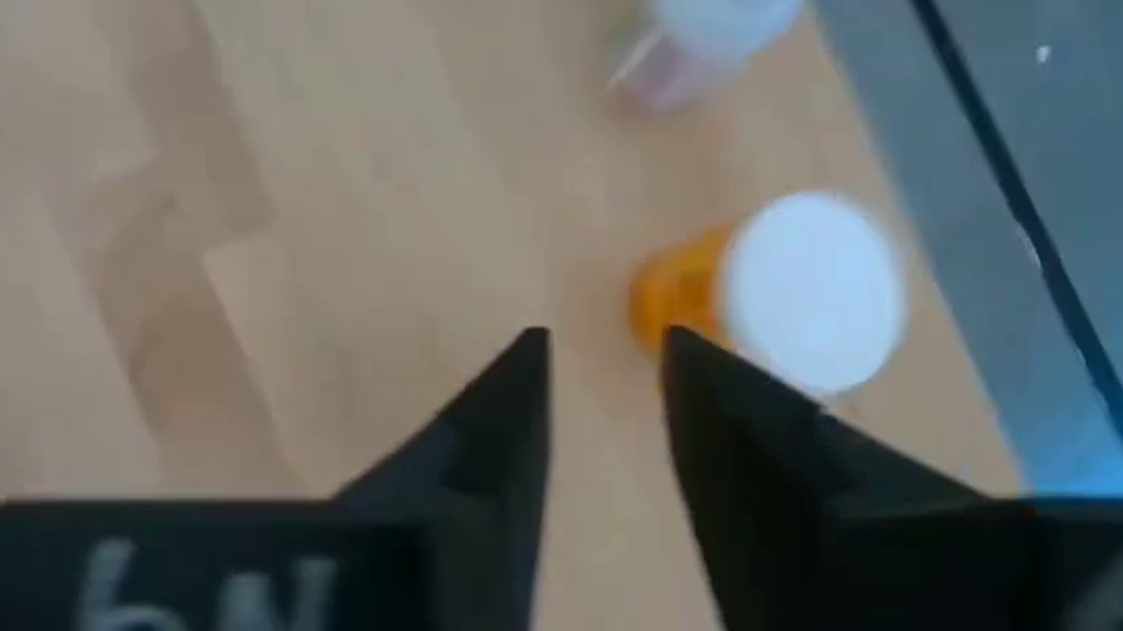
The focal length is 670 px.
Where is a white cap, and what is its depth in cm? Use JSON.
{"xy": [812, 287], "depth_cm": 15.1}
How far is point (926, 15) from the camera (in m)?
1.492
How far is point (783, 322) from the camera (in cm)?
14.8
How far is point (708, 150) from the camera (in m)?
0.221
